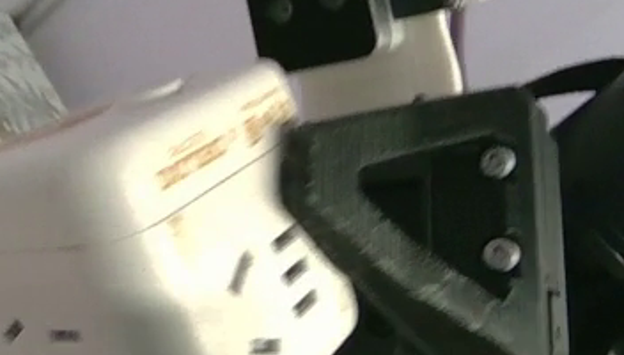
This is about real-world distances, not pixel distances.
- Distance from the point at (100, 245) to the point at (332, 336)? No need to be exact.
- 5 centimeters
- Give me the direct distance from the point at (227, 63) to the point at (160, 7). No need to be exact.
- 11 centimeters
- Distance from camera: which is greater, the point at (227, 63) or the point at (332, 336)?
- The point at (227, 63)
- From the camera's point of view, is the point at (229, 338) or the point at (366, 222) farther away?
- The point at (366, 222)
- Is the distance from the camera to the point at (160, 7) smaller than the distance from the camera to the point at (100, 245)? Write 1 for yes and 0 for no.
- 0
